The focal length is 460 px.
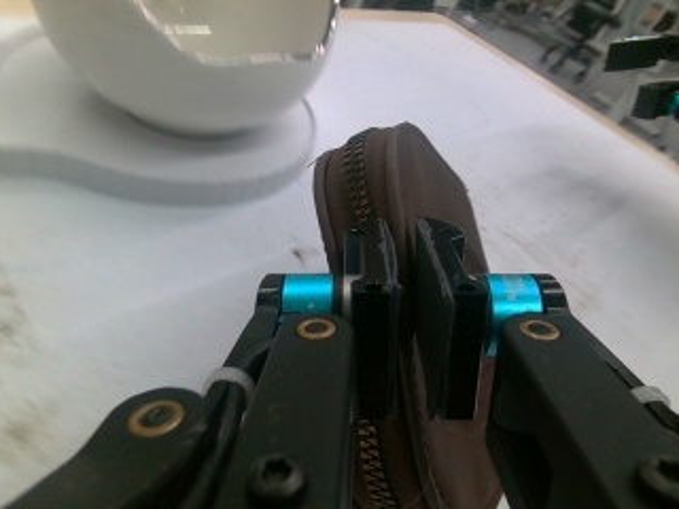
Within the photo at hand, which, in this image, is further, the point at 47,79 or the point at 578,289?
the point at 578,289

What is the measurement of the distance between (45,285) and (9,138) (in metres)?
0.074

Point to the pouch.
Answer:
(408, 174)

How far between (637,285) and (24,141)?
1.193 feet

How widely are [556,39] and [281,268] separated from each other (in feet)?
13.368

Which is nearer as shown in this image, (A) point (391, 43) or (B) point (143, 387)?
(B) point (143, 387)

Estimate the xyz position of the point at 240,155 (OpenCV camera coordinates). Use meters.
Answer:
(-0.052, -0.052, 0.246)

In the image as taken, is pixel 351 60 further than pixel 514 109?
No

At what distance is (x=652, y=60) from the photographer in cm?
34.5

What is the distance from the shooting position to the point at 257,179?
24.0 cm

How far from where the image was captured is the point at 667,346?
0.882 feet

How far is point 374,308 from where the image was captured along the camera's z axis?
0.083 m

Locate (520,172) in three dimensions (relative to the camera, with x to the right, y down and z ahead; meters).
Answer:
(0.149, -0.067, 0.372)

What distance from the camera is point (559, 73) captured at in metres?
3.192

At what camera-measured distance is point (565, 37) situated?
3.466 metres

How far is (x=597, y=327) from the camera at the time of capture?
0.854 ft

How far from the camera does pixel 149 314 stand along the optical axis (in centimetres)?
17.9

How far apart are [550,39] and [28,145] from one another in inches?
162.28
